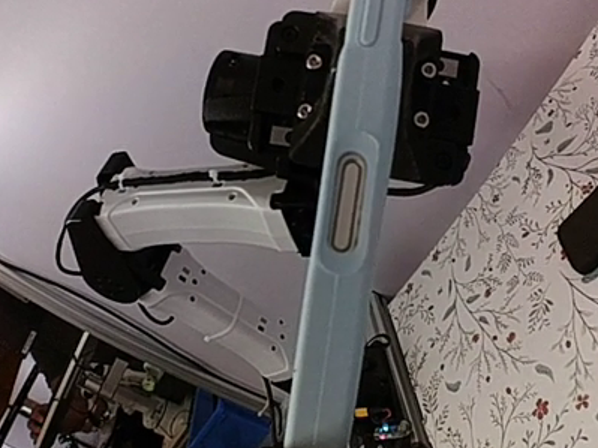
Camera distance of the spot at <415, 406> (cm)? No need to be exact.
about 57 centimetres
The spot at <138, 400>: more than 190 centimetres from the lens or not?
no
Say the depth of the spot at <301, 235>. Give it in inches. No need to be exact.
about 14 inches
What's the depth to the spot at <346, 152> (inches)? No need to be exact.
about 4 inches
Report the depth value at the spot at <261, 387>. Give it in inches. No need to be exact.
about 35 inches
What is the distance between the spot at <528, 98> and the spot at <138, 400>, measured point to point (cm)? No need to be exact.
about 128 centimetres
